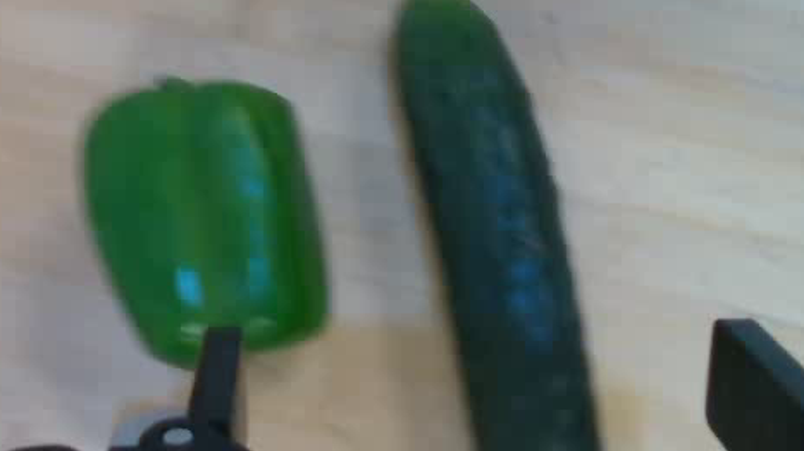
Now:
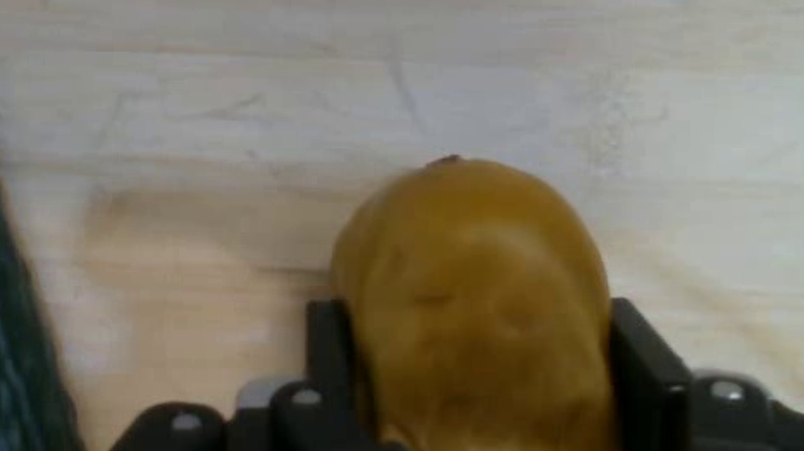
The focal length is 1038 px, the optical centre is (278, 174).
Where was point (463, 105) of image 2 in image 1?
out of view
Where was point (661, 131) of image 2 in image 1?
out of view
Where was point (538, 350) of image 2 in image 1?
out of view
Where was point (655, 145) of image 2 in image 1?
out of view
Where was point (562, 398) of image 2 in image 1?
out of view
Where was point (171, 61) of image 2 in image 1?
[691, 145]
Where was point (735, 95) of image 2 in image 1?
out of view
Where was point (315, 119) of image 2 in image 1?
[797, 208]
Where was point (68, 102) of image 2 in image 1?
[605, 160]
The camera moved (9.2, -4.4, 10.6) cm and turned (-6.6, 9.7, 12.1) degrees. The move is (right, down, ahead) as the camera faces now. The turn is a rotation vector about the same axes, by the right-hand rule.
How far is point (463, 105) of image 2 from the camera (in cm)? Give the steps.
Match in image 1: out of view, so can't triangulate
Depth ≈ 23.9 cm
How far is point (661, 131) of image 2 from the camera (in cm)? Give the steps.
Match in image 1: out of view, so can't triangulate
Depth ≈ 23.6 cm
